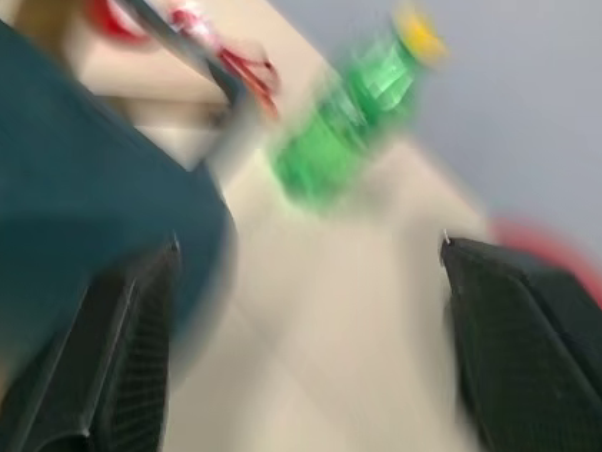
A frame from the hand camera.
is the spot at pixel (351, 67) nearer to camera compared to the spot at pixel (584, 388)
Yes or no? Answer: no
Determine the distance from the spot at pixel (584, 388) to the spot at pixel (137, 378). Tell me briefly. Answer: The spot at pixel (584, 388) and the spot at pixel (137, 378) are 53 mm apart.
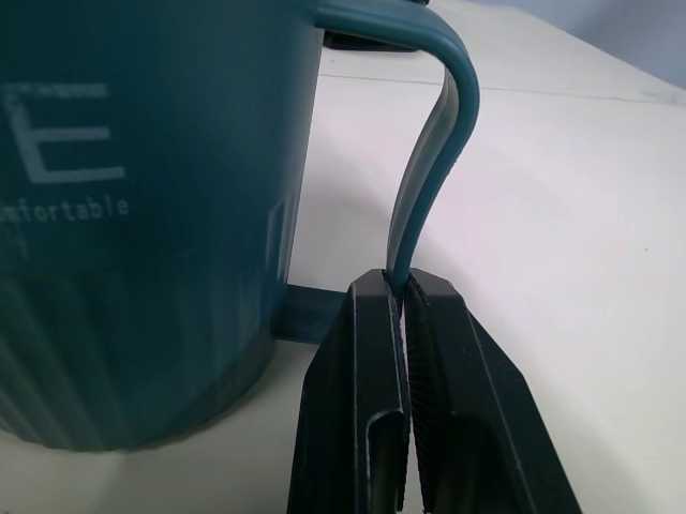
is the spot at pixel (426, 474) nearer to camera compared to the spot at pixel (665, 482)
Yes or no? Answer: yes
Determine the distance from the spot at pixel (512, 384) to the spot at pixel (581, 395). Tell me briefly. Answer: The spot at pixel (512, 384) and the spot at pixel (581, 395) are 77 mm apart.
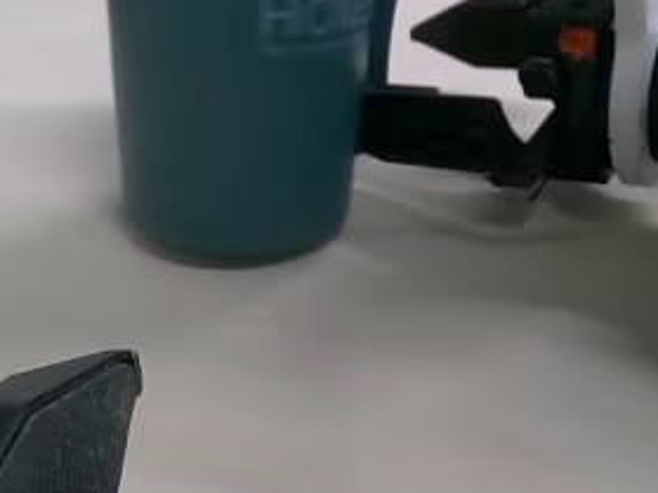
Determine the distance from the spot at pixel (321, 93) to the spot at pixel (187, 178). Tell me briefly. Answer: The spot at pixel (321, 93) and the spot at pixel (187, 178) are 46 mm apart.
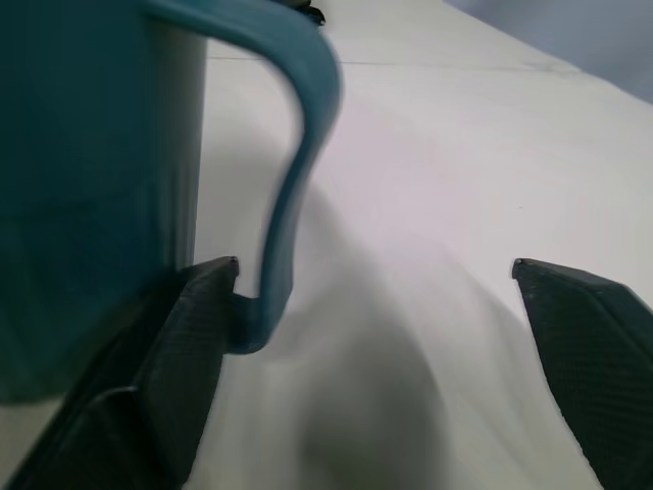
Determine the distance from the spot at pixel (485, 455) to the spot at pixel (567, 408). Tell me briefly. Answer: The spot at pixel (485, 455) and the spot at pixel (567, 408) are 32 mm apart.
